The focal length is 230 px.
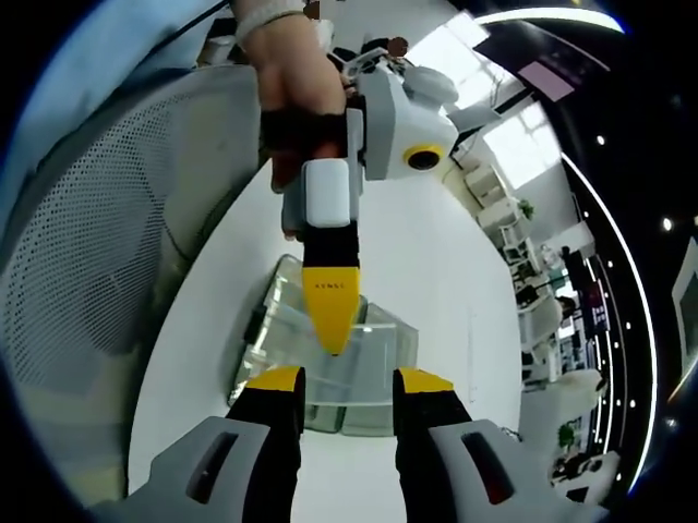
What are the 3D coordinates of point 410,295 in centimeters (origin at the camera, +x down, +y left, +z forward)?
(5.2, -10.9, 40.2)

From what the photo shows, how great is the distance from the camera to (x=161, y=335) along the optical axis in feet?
0.522

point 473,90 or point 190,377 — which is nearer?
point 190,377

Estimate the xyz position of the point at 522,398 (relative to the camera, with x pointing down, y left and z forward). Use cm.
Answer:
(59.9, -78.7, 70.0)

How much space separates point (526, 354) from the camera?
1533 mm

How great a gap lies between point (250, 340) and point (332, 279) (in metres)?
0.118

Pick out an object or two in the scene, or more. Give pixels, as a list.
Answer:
- box (376,376)

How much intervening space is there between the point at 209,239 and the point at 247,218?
56 mm

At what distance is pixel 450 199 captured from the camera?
2.501 ft

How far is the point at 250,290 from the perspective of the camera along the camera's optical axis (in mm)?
236

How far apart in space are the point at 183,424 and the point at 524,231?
3708mm

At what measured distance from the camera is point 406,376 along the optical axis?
0.097 metres

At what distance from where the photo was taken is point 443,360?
40.0 centimetres

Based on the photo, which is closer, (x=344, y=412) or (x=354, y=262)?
(x=354, y=262)

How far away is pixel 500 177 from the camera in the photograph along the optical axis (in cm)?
351.9

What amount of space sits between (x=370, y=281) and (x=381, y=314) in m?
0.069

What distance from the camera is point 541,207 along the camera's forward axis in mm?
3857

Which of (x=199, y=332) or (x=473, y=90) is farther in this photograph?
(x=473, y=90)
